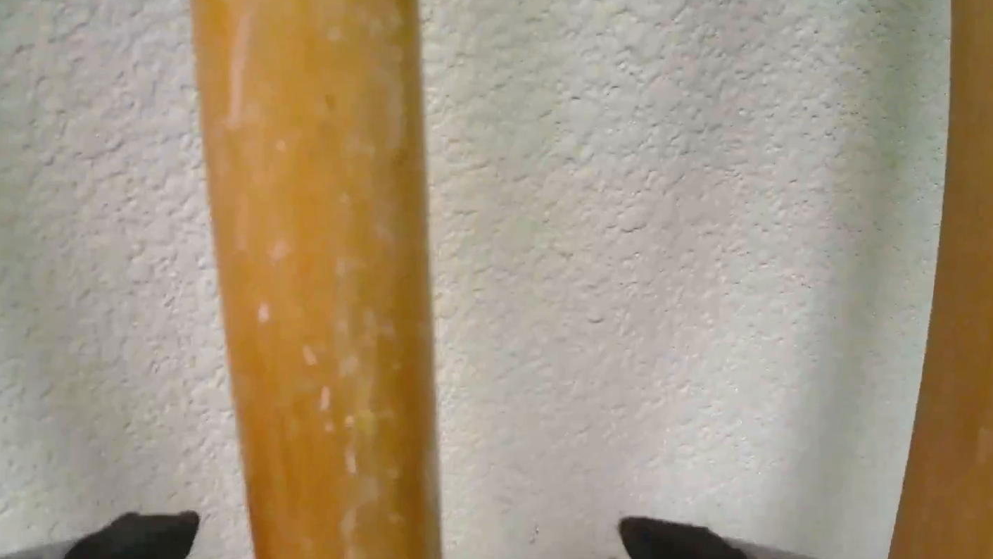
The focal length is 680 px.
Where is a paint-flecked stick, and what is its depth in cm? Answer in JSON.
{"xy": [312, 239], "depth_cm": 5.9}
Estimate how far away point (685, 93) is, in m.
0.182
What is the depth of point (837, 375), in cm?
25.3
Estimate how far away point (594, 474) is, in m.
0.237
